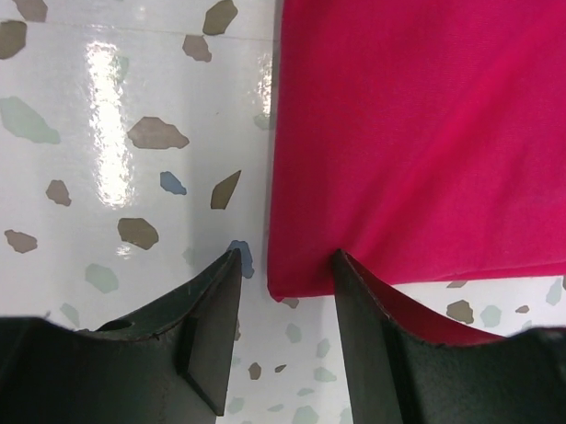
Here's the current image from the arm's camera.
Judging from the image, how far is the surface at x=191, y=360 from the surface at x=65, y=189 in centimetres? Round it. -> 9 centimeters
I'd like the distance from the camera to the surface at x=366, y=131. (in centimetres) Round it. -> 14 centimeters
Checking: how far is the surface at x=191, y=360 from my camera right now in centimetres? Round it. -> 7 centimeters
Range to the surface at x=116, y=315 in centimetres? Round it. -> 15 centimeters
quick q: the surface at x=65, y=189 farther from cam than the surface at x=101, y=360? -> Yes
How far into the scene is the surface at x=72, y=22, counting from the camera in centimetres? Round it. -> 12 centimeters
